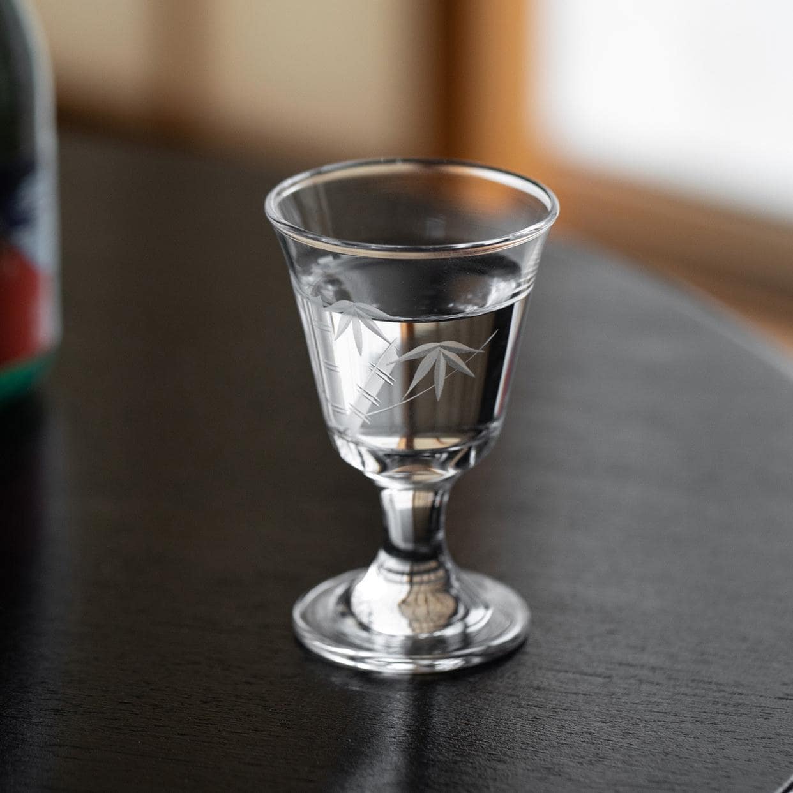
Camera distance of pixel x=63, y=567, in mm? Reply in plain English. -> Roughly 410 millimetres.
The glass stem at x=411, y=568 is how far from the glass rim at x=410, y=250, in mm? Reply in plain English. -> ~78 millimetres
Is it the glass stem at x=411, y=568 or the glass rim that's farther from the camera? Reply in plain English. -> My answer is the glass stem.
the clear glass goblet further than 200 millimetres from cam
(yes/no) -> Yes.
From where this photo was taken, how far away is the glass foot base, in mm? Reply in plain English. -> Estimated at 374 millimetres.
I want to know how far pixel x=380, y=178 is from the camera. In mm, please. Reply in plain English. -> I'd estimate 386 millimetres.
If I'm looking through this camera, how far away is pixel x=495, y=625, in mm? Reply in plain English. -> I'd say 384 millimetres.
